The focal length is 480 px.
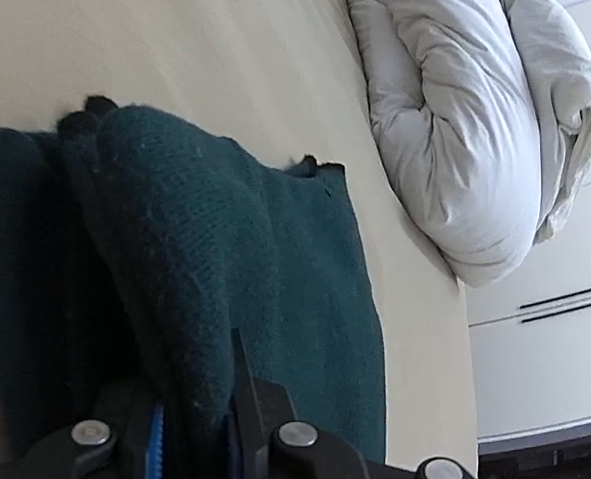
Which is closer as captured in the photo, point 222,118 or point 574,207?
point 222,118

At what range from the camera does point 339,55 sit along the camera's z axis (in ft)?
2.008

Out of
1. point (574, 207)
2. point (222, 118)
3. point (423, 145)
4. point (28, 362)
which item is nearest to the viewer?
point (28, 362)

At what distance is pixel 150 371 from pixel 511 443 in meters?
2.153

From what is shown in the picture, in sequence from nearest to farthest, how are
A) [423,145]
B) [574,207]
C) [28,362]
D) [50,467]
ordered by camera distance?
[50,467] < [28,362] < [423,145] < [574,207]

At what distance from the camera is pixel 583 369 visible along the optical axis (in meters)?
1.720

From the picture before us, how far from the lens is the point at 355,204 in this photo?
0.483m

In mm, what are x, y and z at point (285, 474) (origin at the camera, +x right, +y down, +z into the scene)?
(0, 40, 76)

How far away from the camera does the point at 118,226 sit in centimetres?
9.8

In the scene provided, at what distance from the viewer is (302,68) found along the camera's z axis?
0.438 metres

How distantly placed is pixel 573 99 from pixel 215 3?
0.573 metres

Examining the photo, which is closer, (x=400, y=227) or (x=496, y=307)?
(x=400, y=227)

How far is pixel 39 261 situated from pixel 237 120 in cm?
18.1

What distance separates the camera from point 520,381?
1.848m

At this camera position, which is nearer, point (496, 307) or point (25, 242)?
point (25, 242)

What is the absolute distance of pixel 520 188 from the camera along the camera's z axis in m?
0.669

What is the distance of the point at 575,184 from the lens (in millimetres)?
758

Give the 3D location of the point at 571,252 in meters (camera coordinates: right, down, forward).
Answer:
(1.213, 0.071, 1.841)

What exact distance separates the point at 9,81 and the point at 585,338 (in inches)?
84.67

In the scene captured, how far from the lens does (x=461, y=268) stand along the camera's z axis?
920 millimetres

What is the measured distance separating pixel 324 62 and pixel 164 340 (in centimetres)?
48.5

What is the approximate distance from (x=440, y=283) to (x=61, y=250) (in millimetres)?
817

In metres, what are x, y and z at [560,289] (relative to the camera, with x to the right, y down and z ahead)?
(1.149, 0.224, 1.834)
